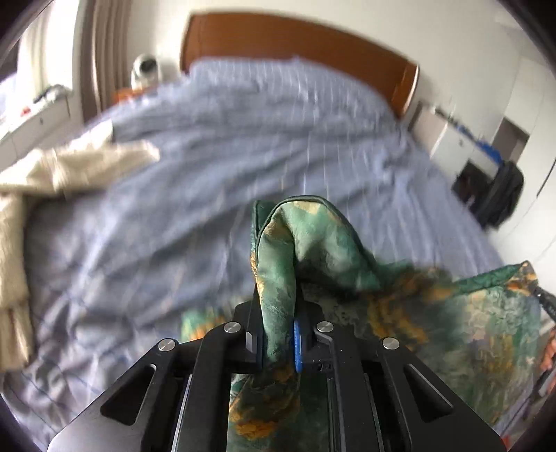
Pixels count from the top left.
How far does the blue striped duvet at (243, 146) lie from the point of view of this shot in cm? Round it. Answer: 47 centimeters
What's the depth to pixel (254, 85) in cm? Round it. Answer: 95 centimeters
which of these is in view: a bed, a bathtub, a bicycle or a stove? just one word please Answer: bed
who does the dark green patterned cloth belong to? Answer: can't tell from the photo
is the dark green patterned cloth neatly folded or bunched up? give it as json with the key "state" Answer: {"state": "bunched up"}
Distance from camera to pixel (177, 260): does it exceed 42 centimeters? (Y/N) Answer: N
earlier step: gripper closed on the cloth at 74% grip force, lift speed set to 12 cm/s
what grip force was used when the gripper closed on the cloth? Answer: the grip force was 74%.
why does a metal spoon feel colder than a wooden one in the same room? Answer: metal conducts heat away from your hand faster than wood does.
